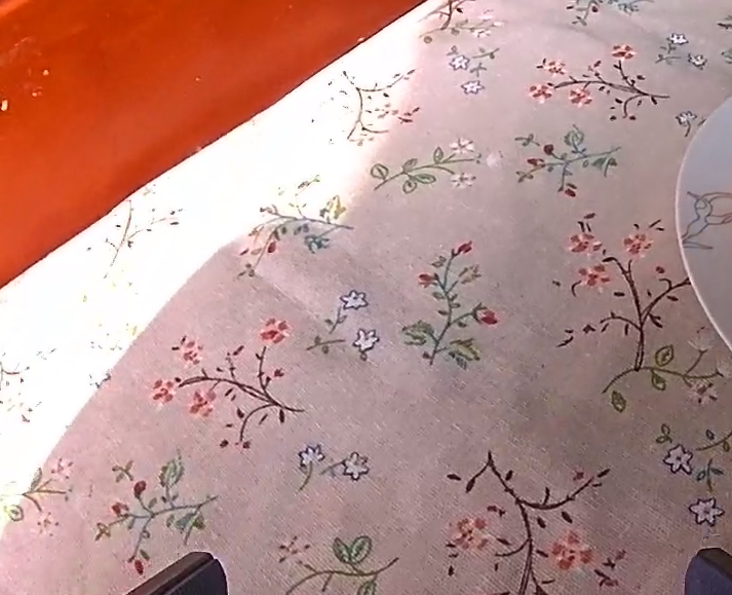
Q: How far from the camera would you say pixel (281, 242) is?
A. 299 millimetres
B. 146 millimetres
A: A. 299 millimetres
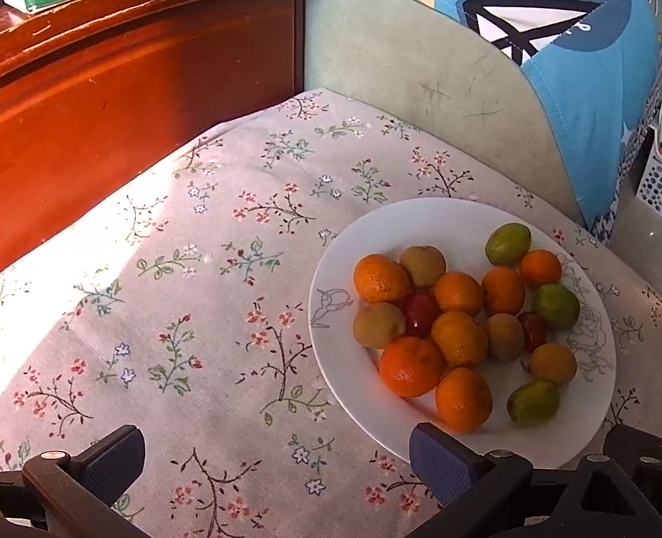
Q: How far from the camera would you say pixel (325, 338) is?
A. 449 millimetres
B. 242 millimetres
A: B. 242 millimetres
